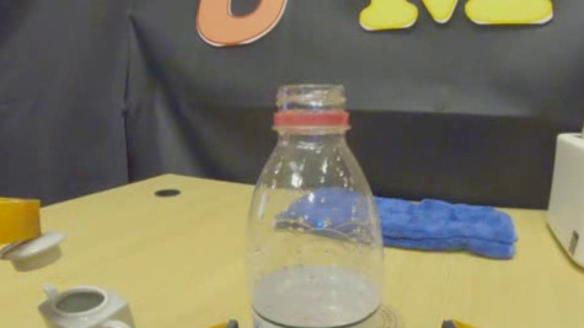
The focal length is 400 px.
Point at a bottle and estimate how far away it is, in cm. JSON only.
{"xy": [312, 241], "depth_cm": 13.7}
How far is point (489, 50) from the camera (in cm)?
57.9
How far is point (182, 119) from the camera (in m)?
1.00
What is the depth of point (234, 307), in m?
0.33
